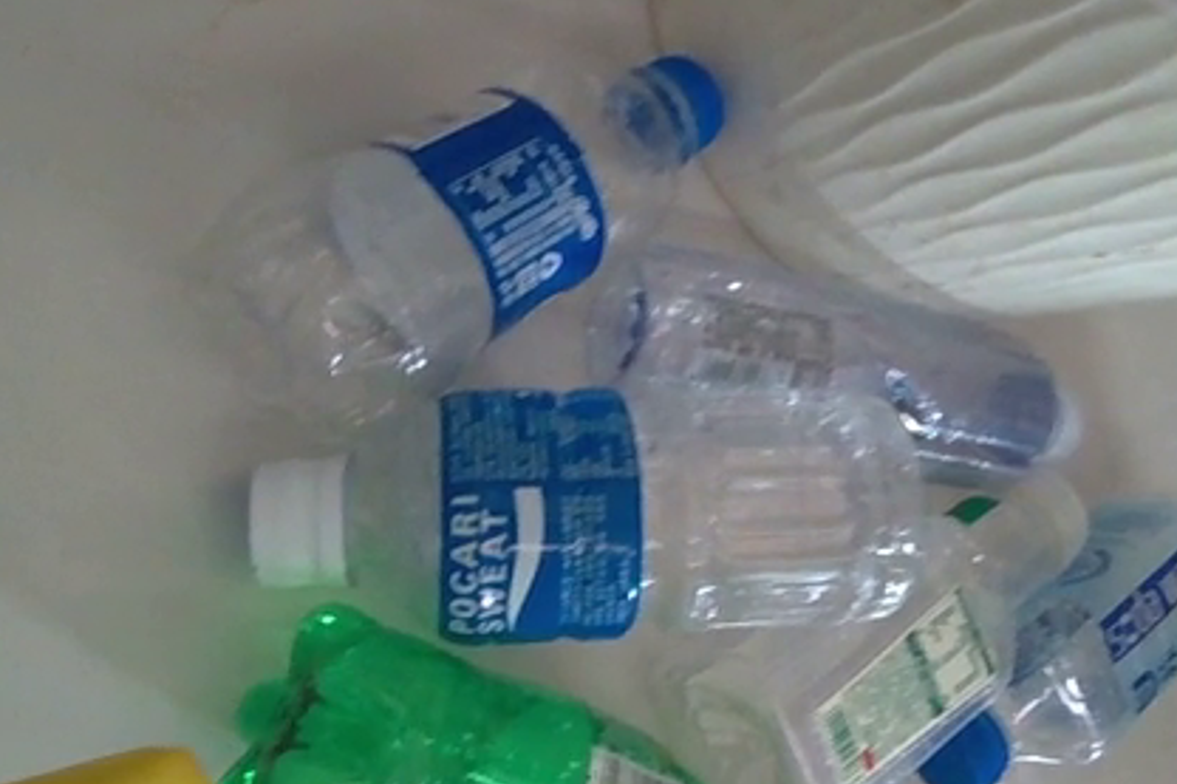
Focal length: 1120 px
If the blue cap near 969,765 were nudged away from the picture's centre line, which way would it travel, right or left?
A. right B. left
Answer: A
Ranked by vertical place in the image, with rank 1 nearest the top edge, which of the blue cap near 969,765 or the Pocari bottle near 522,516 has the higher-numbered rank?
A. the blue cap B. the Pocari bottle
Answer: A
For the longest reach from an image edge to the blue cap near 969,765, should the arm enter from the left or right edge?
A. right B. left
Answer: B
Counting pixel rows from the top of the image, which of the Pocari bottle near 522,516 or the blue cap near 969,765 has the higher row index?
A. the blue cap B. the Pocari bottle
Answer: A
